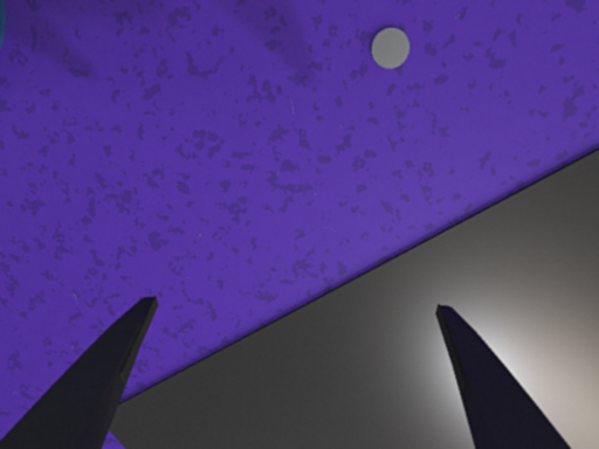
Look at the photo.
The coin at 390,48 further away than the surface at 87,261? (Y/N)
N
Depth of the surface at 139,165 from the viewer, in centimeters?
24.0
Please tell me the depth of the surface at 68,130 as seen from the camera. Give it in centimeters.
23.5
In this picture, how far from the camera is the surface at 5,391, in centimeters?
29.4
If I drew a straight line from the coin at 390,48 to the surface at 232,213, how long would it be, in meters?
0.122
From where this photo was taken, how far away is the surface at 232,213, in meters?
0.247
